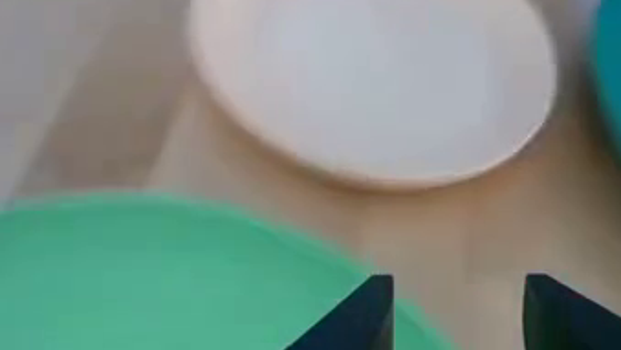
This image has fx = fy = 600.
Is the large light green plate at (87, 338) positioned less than 3 inches from the arm's fingertips?
No
Is the peach plate at (369, 43) still farther away than 4 inches along the line the tool tip is pointing?
Yes
left or right for the peach plate at (369, 43)
Left
